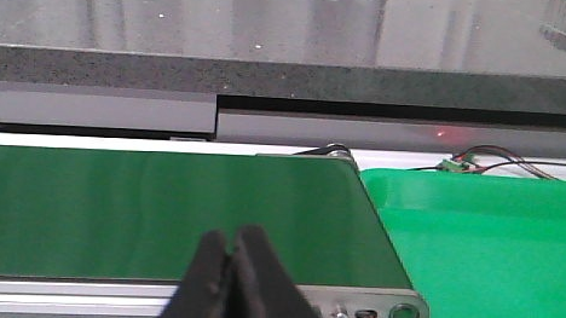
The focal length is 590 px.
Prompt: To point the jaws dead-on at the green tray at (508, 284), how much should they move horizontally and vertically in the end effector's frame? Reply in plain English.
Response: It's 20.0 cm right and 20.0 cm down.

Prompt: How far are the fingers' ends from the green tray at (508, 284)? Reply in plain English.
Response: It measures 39.1 cm.

